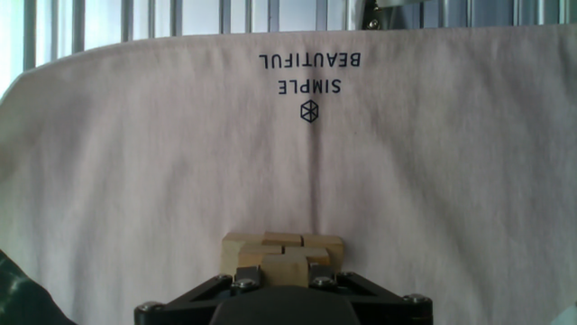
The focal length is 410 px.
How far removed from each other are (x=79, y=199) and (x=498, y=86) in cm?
35.4

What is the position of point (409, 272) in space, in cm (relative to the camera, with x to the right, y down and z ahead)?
(9.8, 9.4, 33.8)

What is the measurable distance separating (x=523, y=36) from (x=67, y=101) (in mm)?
374

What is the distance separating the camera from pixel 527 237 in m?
0.340

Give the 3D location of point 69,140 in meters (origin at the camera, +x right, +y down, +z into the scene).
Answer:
(-0.179, -0.015, 0.332)

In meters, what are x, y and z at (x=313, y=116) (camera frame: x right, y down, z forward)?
(0.018, -0.035, 0.334)

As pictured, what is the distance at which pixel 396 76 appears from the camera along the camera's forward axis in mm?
335

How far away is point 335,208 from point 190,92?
153 millimetres

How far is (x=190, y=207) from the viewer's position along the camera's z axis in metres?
0.335

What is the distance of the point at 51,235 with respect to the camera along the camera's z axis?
1.091 feet

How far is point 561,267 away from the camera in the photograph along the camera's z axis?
34.0cm

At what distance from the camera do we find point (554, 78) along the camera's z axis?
33.6 centimetres

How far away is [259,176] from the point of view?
33.5 centimetres

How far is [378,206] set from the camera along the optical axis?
336mm

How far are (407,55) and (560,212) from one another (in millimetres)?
182

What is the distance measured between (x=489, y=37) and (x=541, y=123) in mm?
82

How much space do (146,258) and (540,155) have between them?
0.335 meters

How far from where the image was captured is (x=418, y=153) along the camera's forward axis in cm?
33.7
